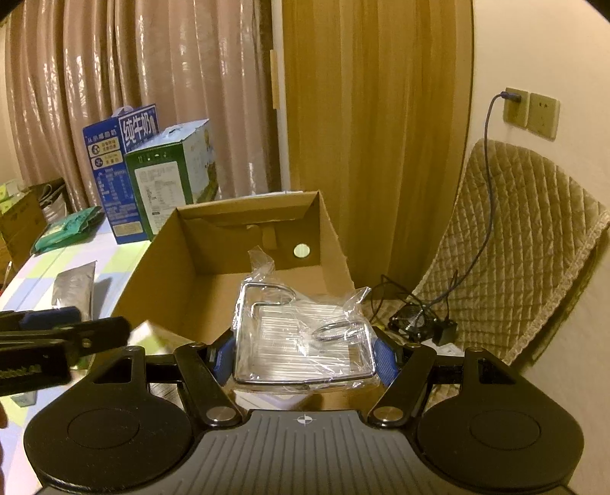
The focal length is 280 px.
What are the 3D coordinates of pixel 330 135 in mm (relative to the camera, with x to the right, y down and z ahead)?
(63, -302, 624)

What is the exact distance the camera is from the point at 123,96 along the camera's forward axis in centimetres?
105.8

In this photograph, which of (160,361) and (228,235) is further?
(228,235)

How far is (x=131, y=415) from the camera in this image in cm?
4.9

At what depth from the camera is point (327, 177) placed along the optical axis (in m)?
0.689

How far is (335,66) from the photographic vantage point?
526mm

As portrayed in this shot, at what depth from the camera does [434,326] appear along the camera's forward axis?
67.8 cm

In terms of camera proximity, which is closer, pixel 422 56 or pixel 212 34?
pixel 422 56

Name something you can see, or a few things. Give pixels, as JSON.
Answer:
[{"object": "plastic-wrapped wire rack", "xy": [301, 339]}]

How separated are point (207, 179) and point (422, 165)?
55.0 centimetres

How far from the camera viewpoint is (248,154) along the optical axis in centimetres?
136.7

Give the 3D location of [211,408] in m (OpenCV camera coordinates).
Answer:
(-0.022, 0.034, 0.059)

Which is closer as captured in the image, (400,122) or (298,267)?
(298,267)

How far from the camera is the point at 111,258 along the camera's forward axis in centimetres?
50.5

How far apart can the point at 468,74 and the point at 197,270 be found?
0.798 m

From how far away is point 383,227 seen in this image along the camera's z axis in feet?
2.615

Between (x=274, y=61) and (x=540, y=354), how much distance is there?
115.9 cm

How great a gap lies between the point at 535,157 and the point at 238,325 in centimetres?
59.6
